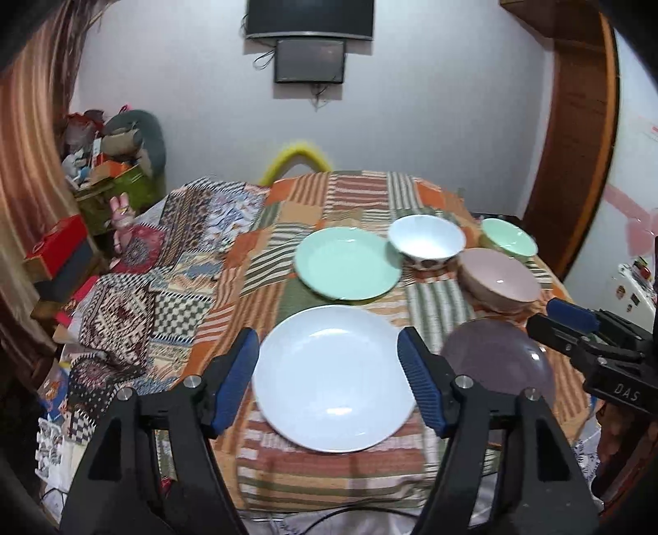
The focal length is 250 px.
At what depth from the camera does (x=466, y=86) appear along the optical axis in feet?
4.10

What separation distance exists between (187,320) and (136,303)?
160 mm

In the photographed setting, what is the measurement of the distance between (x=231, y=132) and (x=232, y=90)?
272 millimetres

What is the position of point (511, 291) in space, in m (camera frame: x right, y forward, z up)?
(0.316, 0.356, -0.044)

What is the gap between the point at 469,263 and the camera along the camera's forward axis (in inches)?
14.99

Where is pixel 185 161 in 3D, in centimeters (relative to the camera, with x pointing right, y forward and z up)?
(-93.4, 133.9, 67.5)

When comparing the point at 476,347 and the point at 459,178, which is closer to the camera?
the point at 476,347

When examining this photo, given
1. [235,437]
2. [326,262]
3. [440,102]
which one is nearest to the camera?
[235,437]

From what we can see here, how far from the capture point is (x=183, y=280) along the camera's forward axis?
559 millimetres

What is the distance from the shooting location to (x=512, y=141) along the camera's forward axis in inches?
60.42

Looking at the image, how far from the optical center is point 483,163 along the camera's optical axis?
1.66 metres

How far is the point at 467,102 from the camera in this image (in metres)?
1.33

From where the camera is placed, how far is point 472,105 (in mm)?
1346

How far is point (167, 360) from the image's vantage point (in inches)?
17.32

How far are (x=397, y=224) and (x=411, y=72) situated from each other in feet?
4.64

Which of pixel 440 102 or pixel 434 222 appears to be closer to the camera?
pixel 434 222

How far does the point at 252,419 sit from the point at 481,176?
7.223ft

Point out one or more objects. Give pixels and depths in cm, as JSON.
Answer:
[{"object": "white plate", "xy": [333, 380], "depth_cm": 27.7}]
